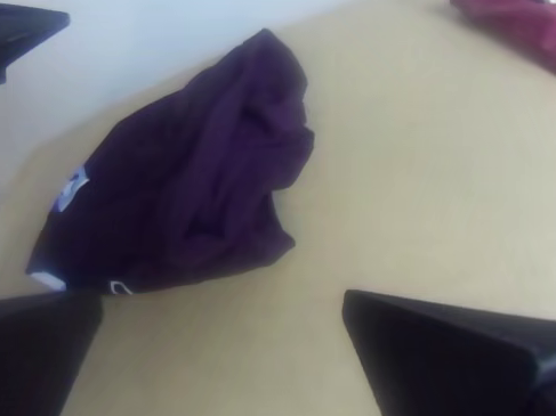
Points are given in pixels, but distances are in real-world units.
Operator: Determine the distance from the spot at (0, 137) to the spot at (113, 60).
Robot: 0.603 m
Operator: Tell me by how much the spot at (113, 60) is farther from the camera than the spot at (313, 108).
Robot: 0.368 m behind.
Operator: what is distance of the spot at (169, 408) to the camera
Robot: Roughly 0.245 m.
